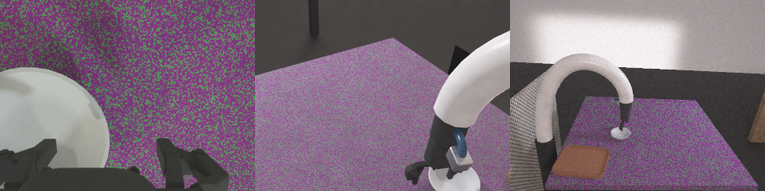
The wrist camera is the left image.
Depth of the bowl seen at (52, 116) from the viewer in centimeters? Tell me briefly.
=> Roughly 15.1 centimetres.
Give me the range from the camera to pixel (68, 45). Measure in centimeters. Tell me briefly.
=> 14.5 centimetres.
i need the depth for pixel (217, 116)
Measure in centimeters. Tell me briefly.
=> I'd estimate 16.3 centimetres.
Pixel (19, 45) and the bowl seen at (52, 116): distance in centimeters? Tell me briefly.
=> They're about 6.1 centimetres apart.
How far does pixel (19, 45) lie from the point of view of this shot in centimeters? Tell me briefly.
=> Roughly 14.3 centimetres from the viewpoint.
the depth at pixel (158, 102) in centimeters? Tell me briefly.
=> Looks like 15.8 centimetres.
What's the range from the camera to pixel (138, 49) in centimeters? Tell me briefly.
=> I'd say 14.8 centimetres.
